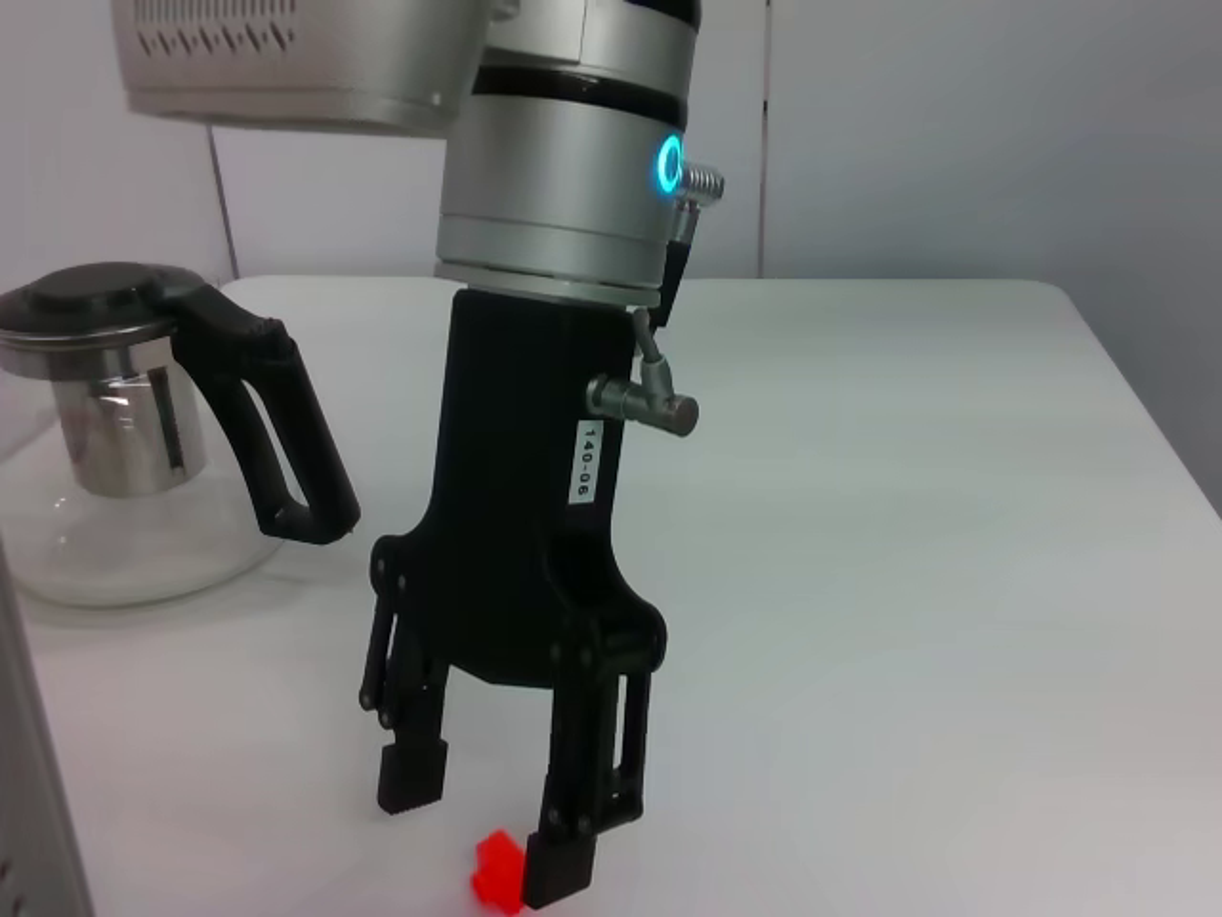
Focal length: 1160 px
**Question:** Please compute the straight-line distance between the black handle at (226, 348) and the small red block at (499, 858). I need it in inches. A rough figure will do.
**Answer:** Straight line: 8 in.

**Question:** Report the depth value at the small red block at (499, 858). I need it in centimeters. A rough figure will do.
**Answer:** That's 32 cm.

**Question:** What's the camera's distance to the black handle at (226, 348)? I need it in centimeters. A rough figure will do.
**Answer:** Maybe 43 cm.

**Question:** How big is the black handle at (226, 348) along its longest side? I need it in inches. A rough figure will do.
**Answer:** I'd guess 4 in.

